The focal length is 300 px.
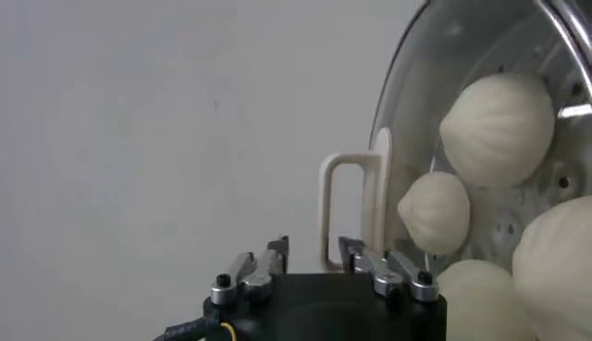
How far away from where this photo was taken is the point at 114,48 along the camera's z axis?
21.30 inches

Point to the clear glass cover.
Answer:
[412, 97]

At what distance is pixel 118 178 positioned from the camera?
548 mm

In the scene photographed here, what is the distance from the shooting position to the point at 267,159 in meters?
0.556

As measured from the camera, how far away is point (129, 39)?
0.542 metres

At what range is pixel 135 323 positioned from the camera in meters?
0.564

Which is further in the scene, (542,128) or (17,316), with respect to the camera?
(17,316)

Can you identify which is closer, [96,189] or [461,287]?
[461,287]

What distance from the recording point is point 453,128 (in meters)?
0.205

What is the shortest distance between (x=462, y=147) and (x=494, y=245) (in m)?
0.081

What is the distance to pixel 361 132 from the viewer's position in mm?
553

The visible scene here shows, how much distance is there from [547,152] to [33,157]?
72.5 centimetres

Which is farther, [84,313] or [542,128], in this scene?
[84,313]

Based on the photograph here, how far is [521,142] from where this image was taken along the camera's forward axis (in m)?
0.179

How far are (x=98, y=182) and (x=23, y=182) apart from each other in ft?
0.436

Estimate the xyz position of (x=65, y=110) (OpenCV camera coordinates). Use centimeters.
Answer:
(-42.1, -11.3, 54.2)

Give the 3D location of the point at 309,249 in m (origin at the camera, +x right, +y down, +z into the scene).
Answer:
(0.019, 0.140, 0.561)

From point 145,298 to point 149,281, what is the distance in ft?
0.114
